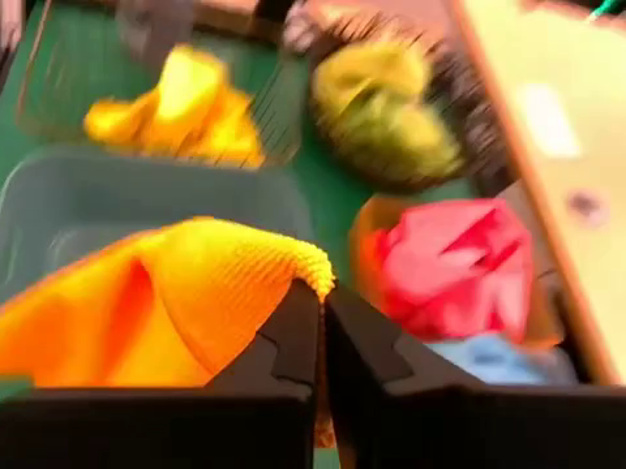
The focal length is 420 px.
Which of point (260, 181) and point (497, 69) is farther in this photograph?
point (497, 69)

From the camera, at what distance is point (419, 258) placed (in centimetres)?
52.0

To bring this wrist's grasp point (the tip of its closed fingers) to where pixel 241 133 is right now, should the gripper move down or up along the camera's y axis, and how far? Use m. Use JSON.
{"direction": "up", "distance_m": 0.144}

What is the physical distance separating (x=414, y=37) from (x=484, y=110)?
189mm

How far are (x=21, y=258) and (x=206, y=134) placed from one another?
0.761ft

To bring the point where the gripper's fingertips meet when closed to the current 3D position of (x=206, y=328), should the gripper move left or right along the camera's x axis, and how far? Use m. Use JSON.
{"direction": "left", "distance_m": 0.030}

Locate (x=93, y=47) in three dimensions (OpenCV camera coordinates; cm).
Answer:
(-32.9, -28.0, 59.9)

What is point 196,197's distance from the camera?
46.4 centimetres

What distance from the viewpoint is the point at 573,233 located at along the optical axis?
756mm

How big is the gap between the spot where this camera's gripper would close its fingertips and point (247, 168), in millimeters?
355

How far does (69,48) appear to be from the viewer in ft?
1.91

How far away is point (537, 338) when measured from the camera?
580mm

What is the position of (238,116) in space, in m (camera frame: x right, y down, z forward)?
(-0.095, -0.148, 0.521)

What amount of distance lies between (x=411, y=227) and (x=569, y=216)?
1.241 ft

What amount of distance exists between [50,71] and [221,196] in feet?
1.08

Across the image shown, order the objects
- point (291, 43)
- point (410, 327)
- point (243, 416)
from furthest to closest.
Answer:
1. point (291, 43)
2. point (410, 327)
3. point (243, 416)

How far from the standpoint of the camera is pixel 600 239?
777mm

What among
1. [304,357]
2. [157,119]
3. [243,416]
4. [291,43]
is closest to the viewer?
[243,416]

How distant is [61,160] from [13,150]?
167mm

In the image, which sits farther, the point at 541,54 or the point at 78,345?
the point at 541,54

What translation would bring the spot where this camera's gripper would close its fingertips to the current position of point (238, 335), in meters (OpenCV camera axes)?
(-0.021, 0.008, 0.002)

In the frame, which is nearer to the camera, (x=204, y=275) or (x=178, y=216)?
(x=204, y=275)

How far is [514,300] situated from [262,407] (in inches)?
23.64

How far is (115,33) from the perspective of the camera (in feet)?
2.05

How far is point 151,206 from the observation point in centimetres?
46.1

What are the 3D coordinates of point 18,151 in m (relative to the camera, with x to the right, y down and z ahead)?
(-0.362, -0.102, 0.484)

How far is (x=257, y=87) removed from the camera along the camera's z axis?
2.228ft
